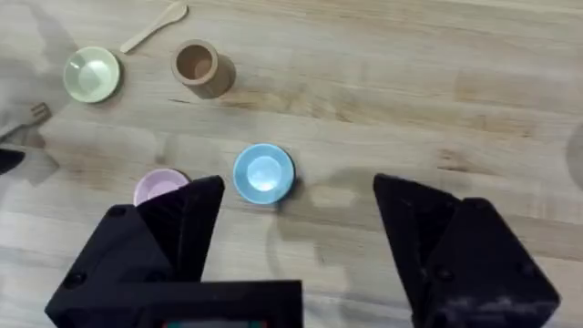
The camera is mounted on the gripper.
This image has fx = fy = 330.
Does the pale green plate at pixel (92, 74) fit in 3.5cm of space side to side?
A) No B) Yes

A

Measure the width of the wooden cup at pixel (203, 69) from the image.
A) 1.5cm B) 2.8cm C) 5.3cm D) 0.8cm

C

Need the wooden cup at pixel (203, 69)'s length.
A) 1.0cm B) 7.7cm C) 3.8cm D) 1.9cm

B

Checking: how far is the pale green plate at pixel (92, 74) from my camera right now?
A) 46.1cm B) 95.8cm

A

Is the blue plate at pixel (264, 173) more than 15cm in width?
A) Yes B) No

B

distance camera the spoon at pixel (175, 13)
A) 17.9cm B) 46.7cm C) 75.3cm D) 28.9cm

B

